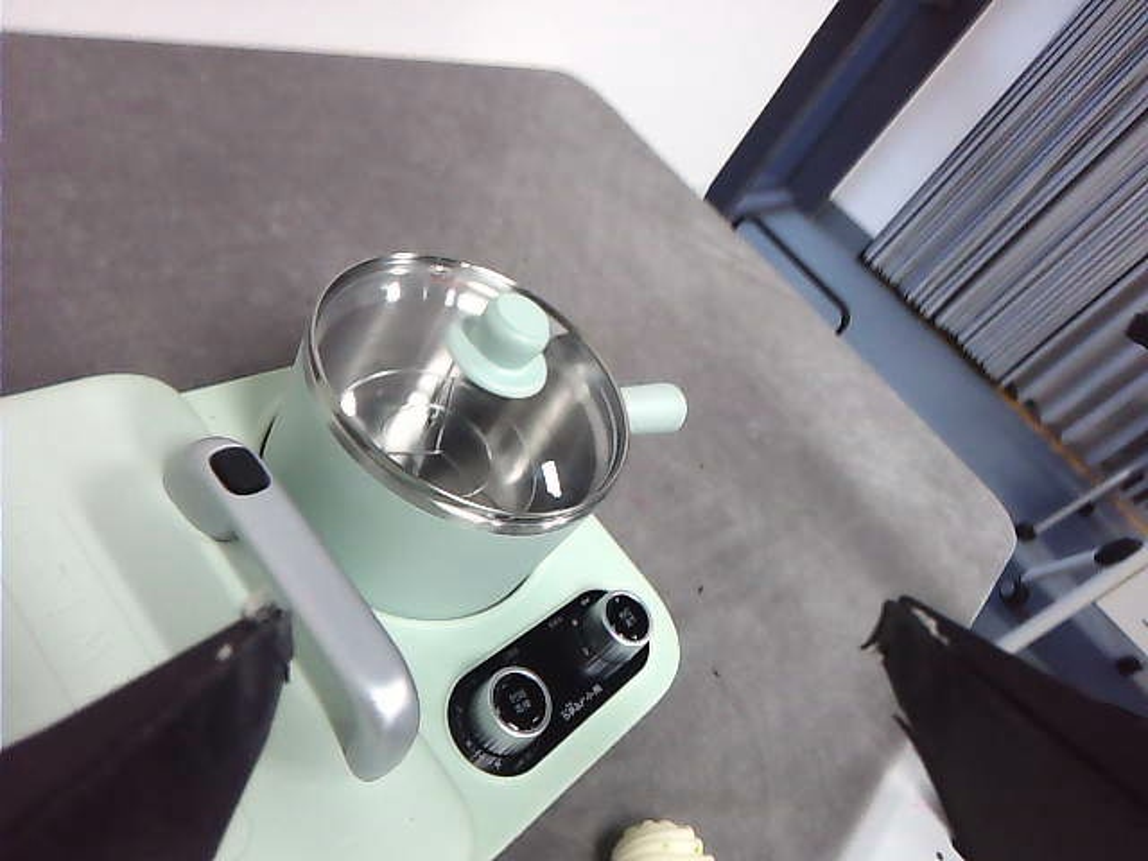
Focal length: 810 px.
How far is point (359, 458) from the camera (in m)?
0.323
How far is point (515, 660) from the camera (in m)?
0.394
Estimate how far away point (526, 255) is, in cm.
73.6
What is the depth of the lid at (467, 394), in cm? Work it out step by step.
True size: about 15.2 cm
Edges: (320, 302), (610, 485)
Size in pixels = sqrt((610 - 320)^2 + (485 - 302)^2) = 343 px
Depth = focal length * true size / size in pixels = 810 * 15.2 / 343 = 35.9 cm
